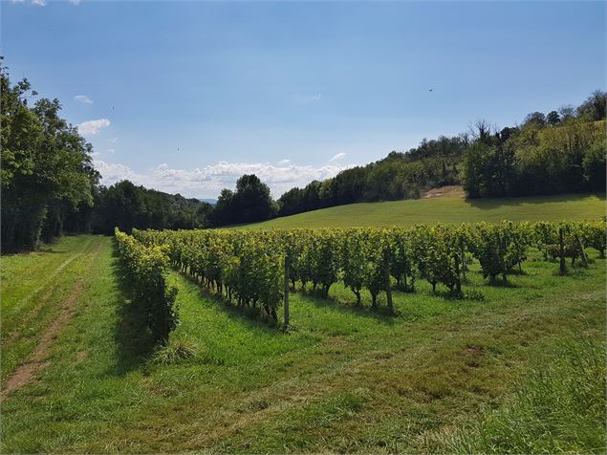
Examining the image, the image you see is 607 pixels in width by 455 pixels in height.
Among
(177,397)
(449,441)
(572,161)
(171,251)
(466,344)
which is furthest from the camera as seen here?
(572,161)

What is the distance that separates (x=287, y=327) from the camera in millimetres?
10805

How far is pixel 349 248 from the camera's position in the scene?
16.5 meters

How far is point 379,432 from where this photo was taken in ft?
16.5

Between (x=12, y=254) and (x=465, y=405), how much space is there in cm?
3853

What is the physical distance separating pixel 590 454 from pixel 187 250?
19357mm

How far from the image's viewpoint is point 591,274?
17.7 m

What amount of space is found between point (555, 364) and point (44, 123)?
4442 cm

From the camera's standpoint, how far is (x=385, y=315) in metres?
12.2

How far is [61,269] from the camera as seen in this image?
25656 mm

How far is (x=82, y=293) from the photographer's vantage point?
56.2 ft

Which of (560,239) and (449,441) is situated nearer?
(449,441)

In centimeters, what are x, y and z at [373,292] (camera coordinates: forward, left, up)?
(1338, -230, -213)

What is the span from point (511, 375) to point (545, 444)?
12.0ft

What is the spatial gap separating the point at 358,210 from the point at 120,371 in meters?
64.6

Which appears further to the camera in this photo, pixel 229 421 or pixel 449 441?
pixel 229 421

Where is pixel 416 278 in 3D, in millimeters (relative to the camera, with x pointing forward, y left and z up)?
(19031, -5300, -2403)

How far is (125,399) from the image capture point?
259 inches

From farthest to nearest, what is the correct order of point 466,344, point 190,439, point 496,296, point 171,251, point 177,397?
point 171,251 > point 496,296 > point 466,344 > point 177,397 > point 190,439

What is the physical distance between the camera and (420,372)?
7.09 m

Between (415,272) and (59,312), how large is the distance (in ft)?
44.0

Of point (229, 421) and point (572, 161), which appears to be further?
point (572, 161)

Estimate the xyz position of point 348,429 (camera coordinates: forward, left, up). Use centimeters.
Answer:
(513, -57, -256)
